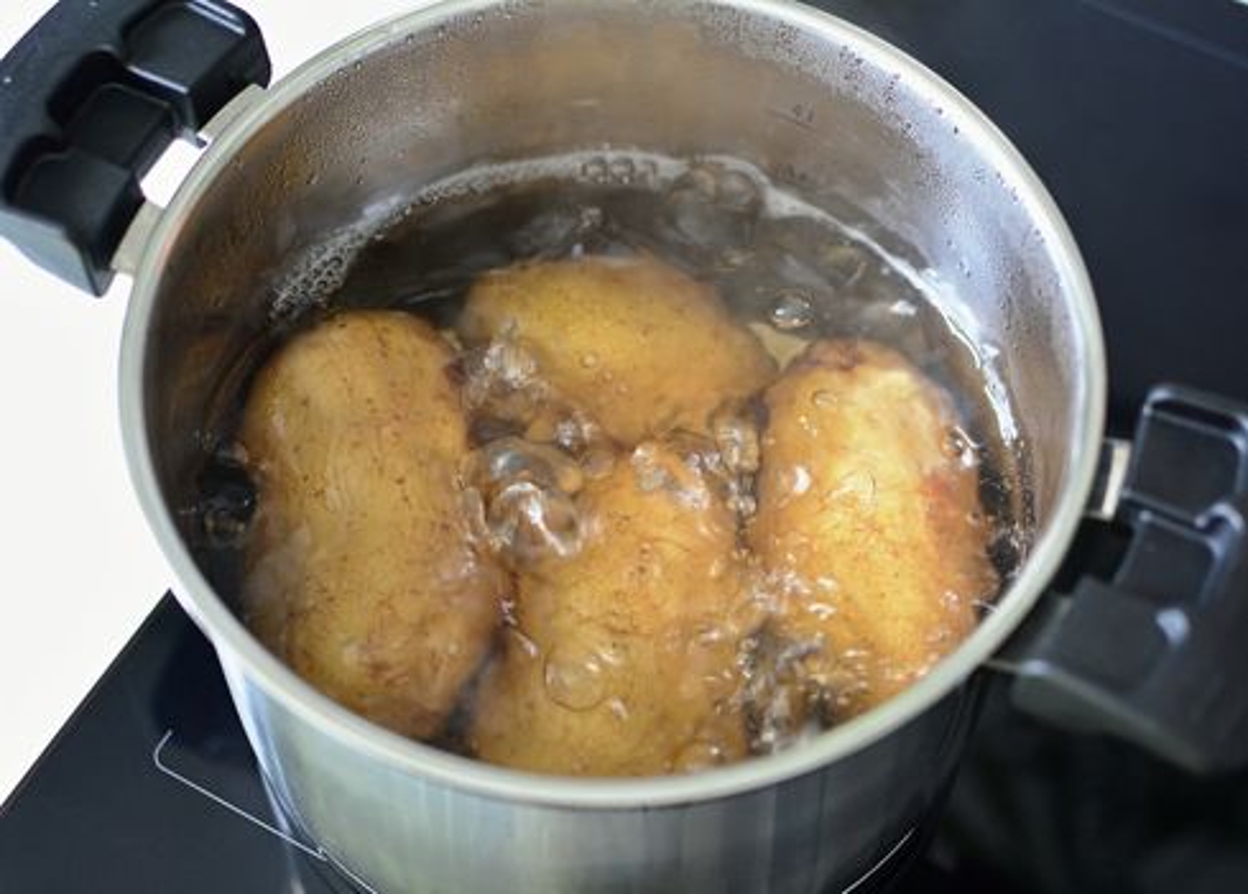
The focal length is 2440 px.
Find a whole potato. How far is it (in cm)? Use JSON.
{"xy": [368, 522], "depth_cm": 59.8}
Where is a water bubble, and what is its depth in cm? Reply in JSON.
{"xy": [534, 522], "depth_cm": 60.6}
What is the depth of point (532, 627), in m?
0.597
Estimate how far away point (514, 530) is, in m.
0.609
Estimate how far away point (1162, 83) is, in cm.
70.5
